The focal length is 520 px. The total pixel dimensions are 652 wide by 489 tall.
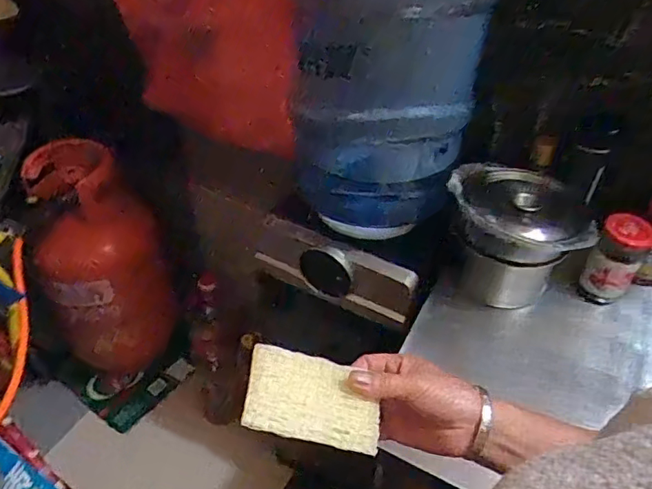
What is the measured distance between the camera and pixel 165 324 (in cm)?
138.4

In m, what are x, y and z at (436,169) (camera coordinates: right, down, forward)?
(0.147, -0.100, 0.694)

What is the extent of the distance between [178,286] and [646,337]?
1042 mm

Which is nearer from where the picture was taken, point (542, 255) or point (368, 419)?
point (368, 419)

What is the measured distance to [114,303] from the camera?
4.339 feet

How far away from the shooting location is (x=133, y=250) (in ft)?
4.258

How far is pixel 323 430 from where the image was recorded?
39.7cm

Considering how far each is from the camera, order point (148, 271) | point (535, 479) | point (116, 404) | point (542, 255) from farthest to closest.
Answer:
point (116, 404) > point (148, 271) > point (542, 255) > point (535, 479)

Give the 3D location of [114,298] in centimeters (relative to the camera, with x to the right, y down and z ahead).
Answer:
(-53.6, 13.7, 131.8)

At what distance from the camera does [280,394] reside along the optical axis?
0.404 metres

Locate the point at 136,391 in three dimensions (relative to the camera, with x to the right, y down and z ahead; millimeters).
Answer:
(-545, 424, 1500)

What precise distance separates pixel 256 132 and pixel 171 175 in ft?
1.893

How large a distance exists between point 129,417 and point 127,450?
0.298 ft

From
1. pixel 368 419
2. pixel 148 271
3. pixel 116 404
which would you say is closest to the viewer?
pixel 368 419

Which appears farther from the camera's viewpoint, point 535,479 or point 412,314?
point 412,314

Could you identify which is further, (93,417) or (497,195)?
(93,417)

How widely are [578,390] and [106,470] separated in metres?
1.223

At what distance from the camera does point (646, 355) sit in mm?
671

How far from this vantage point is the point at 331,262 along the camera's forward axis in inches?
30.56

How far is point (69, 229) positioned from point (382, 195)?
0.856 meters

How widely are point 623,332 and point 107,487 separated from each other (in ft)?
4.147

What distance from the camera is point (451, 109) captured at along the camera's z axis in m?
0.618

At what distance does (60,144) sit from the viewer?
3.930 ft
